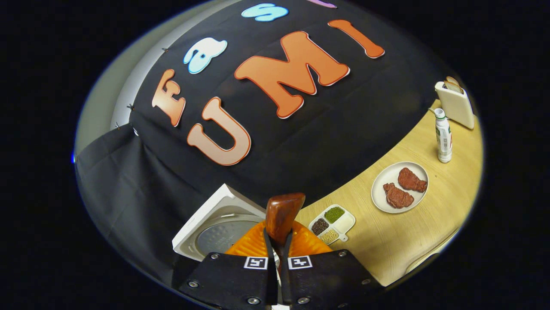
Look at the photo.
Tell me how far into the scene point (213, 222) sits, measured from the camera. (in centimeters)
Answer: I'd estimate 18.5 centimeters.
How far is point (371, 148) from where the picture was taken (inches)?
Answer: 20.2 inches.
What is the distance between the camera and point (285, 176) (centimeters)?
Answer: Maybe 64.1 centimeters.
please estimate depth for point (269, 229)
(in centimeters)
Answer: Approximately 9.3 centimeters.
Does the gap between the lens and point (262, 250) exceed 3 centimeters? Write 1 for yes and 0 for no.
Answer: 1
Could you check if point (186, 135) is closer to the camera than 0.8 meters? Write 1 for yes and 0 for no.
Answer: 1
